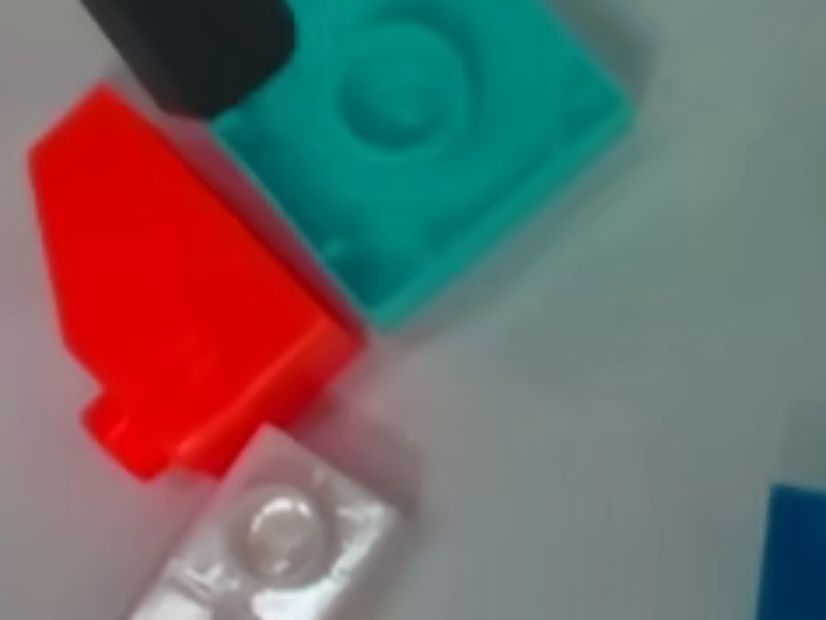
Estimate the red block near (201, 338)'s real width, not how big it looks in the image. 19 millimetres
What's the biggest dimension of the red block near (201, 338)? 29 millimetres
